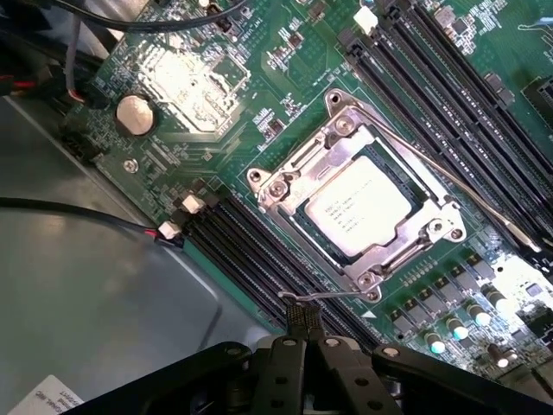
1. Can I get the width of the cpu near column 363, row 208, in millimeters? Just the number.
41
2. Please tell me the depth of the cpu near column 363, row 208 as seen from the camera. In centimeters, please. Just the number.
16.7
